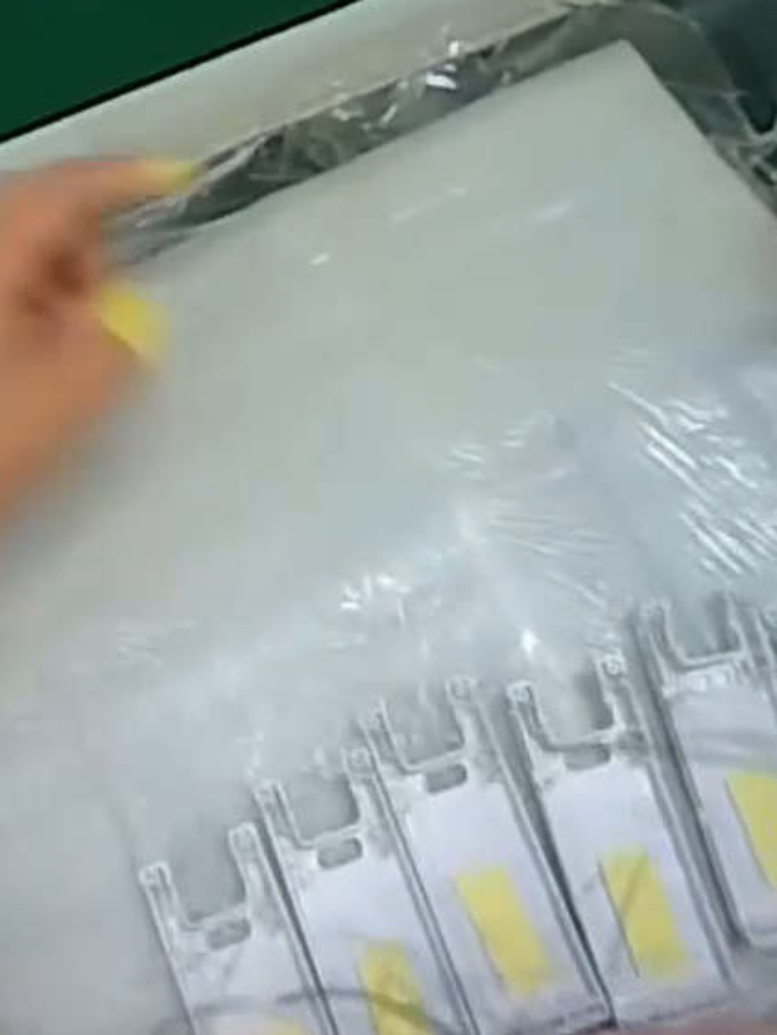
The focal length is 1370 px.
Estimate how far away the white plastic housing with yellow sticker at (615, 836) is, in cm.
42.5
